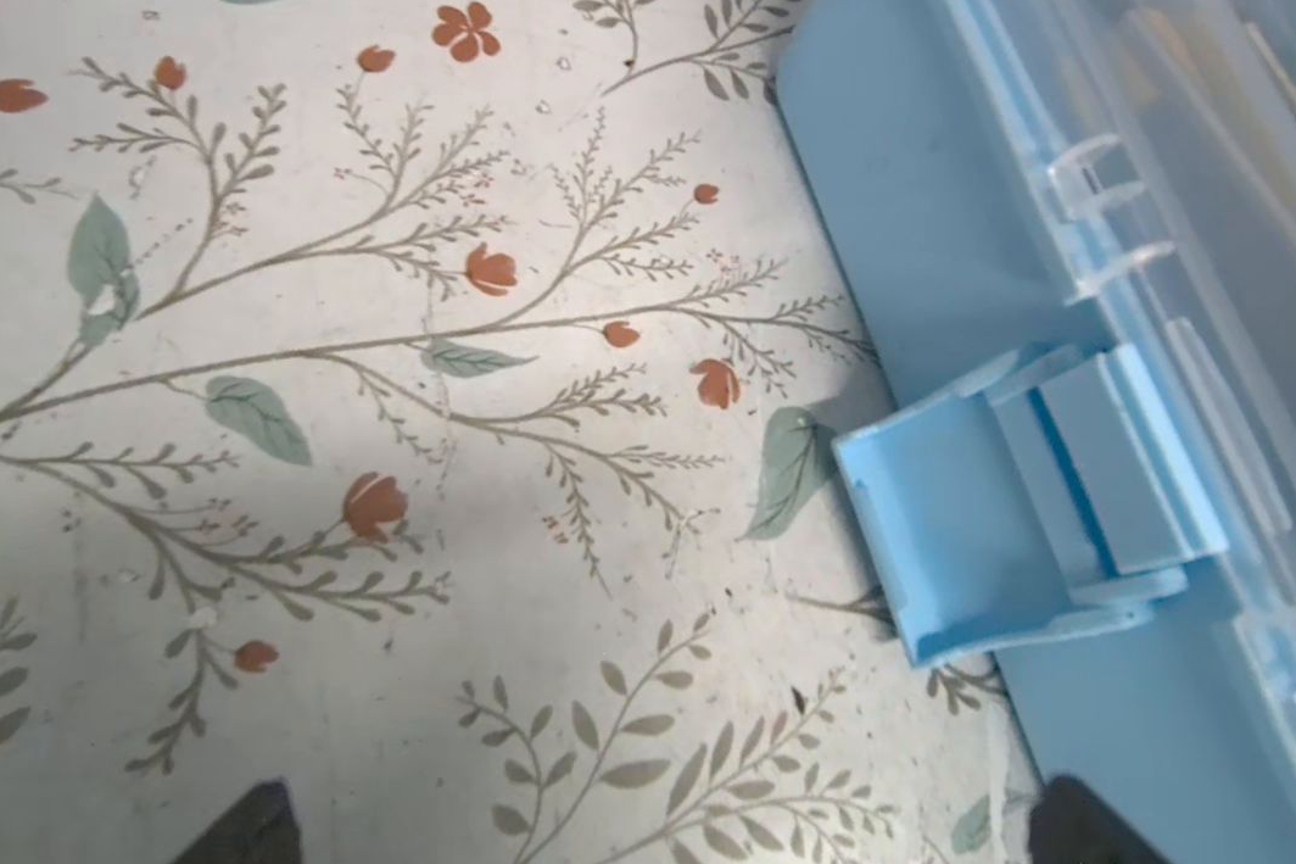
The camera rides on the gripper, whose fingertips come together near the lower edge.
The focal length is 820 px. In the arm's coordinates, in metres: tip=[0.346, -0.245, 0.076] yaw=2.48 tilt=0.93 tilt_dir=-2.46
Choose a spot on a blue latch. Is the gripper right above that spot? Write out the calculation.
Blue latch: at (1031, 497)
Going straight down, the gripper lands at: (552, 808)
Gap right in the picture: about 0.077 m
Gap up in the picture: about 0.047 m
Picture right, in the arm's axes = (cos(yaw), sin(yaw)) = (cos(2.48), sin(2.48)) = (-0.789, 0.614)
Picture up, in the arm's axes = (-sin(yaw), cos(yaw)) = (-0.614, -0.789)
Move = gap right * picture right + gap up * picture up = 0.077 * (-0.789, 0.614) + 0.047 * (-0.614, -0.789) = (-0.090, 0.010) m
New position = tip + move = (0.346, -0.245) + (-0.090, 0.010) = (0.256, -0.235) m
Distance to move = sqrt((-0.090)^2 + 0.010^2) = 0.091 m
Lined up (within 0.02 m)? 0.091 >= 0.02, so no
